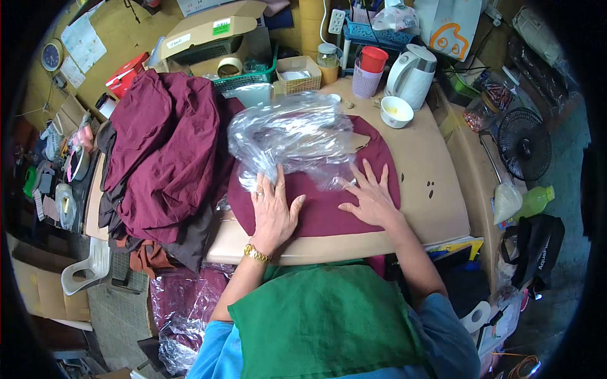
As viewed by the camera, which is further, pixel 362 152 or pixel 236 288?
pixel 362 152

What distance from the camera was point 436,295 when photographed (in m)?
0.255

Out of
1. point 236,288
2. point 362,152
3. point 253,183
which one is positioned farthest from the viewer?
point 362,152

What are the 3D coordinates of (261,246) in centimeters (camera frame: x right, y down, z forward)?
(-7.3, 10.0, 34.6)

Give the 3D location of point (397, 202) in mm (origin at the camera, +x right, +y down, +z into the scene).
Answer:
(232, 25, 426)

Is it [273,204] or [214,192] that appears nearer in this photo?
[273,204]

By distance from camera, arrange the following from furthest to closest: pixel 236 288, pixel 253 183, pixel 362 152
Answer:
pixel 362 152 > pixel 253 183 > pixel 236 288

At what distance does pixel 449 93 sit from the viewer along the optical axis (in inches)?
22.74

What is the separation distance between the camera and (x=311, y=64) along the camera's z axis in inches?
22.49

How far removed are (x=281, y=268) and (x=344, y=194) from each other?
258mm

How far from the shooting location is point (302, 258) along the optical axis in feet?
1.458

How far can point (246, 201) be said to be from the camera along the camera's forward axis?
40.6 cm

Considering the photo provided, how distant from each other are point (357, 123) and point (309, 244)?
0.333m

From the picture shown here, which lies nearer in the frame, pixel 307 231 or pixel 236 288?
pixel 236 288

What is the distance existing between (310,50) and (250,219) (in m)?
0.668

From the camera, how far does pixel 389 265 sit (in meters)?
0.593

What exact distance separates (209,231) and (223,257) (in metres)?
0.074

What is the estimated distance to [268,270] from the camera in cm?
47.8

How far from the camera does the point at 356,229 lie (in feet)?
1.357

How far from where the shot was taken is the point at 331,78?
1.943 feet

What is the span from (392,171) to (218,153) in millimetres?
430

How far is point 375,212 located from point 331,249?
0.430 ft

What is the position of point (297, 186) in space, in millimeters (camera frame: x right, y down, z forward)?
(-7, -14, 458)
